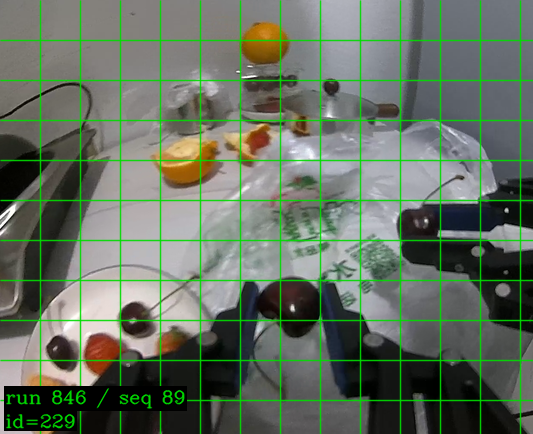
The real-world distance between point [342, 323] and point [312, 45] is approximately 70.5cm.
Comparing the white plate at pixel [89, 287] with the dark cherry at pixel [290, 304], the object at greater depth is the white plate.
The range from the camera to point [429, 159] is 22.6cm.
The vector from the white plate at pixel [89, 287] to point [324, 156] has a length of 24.2cm.
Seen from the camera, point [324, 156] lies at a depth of 22.3cm.
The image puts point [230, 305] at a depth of 19.9cm.
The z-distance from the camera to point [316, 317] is 10.6cm.
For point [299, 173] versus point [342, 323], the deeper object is point [299, 173].
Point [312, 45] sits 58.0cm from the camera.
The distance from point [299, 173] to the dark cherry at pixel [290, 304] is 13.5cm.
